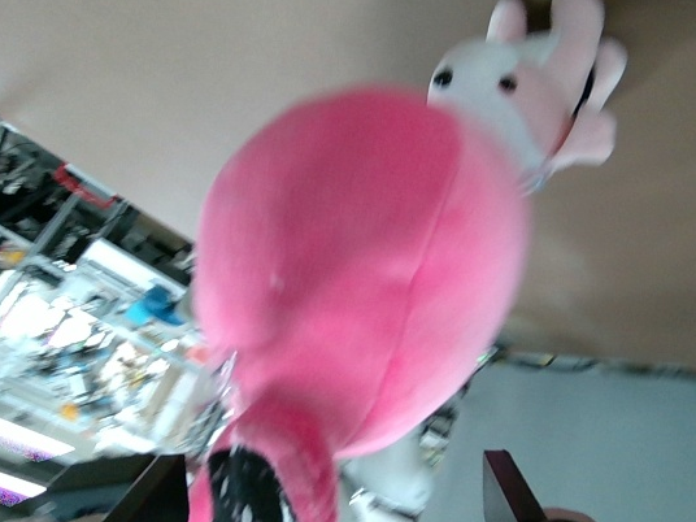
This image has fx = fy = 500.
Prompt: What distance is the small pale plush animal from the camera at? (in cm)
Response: Approx. 31.8 centimeters.

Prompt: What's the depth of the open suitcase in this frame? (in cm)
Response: No open suitcase in this image.

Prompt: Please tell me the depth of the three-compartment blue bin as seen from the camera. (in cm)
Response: Not found.

